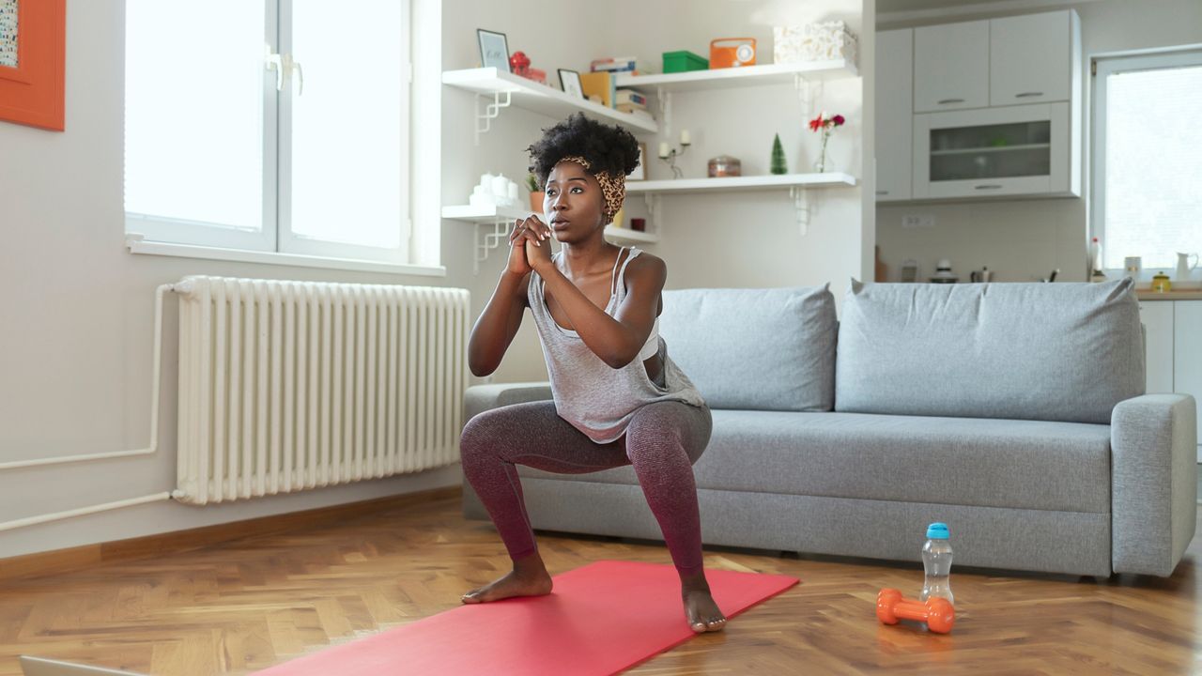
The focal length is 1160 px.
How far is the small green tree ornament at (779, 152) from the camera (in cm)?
508.6
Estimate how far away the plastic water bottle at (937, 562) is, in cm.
255.7
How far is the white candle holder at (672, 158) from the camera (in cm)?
541.8
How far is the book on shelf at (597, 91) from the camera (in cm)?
517.2
